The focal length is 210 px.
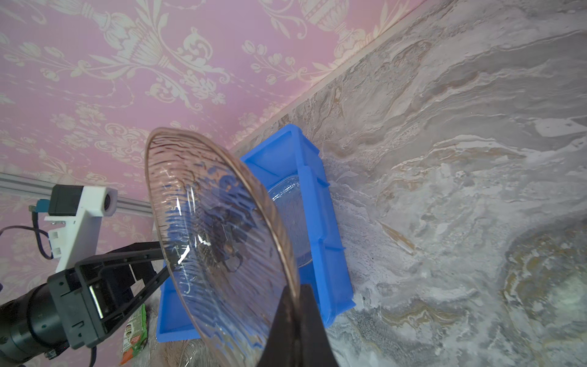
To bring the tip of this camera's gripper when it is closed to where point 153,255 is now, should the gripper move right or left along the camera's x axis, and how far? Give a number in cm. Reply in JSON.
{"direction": "left", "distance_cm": 14.3}

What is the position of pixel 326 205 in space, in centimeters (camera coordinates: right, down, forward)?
(4.7, 3.8, 31.0)

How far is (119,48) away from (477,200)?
564 mm

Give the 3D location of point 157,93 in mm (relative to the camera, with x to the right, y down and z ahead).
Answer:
(-285, -166, 426)

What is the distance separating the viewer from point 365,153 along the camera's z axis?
12.91 inches

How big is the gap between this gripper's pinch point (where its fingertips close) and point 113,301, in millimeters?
196

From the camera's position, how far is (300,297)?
0.275 ft

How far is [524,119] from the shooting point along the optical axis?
22.6 centimetres

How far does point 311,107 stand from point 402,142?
202mm

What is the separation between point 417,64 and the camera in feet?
1.04

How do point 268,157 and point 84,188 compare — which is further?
point 268,157

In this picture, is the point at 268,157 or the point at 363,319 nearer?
the point at 363,319

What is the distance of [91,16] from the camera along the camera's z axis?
0.31 m

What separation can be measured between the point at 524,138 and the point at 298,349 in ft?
1.01

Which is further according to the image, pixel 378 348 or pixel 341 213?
pixel 341 213

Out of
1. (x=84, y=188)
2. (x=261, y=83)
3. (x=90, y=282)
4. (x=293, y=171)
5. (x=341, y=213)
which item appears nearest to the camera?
(x=90, y=282)

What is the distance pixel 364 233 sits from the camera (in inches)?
11.59

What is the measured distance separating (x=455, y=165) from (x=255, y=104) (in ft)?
1.32

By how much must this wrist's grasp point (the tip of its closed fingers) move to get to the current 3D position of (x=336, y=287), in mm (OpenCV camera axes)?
(49, 68, 146)

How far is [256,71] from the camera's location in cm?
41.8

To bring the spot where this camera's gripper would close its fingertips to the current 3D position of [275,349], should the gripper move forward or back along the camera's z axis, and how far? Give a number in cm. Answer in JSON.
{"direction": "back", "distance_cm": 3.4}

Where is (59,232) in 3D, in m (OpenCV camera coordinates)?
(-0.243, 0.052, 0.212)

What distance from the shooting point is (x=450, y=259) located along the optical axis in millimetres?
231

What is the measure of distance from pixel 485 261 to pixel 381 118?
0.21 meters

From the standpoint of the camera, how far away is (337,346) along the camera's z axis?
0.901 feet

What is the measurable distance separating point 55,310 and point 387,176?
0.38 metres

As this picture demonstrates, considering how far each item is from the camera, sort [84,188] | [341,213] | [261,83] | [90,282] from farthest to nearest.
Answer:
[261,83] > [341,213] > [84,188] > [90,282]
